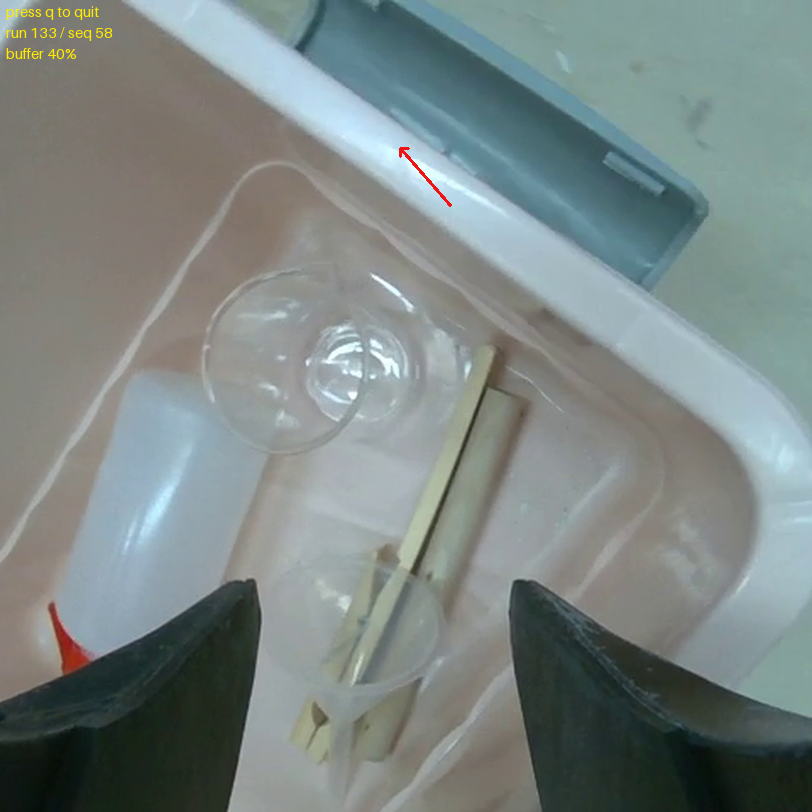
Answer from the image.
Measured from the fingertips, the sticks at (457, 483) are 0.14 m away.
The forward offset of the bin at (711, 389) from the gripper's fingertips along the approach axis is 0.01 m.
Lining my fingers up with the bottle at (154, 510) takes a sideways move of 0.09 m to the left.
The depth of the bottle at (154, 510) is 0.28 m.
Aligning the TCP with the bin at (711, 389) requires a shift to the right.
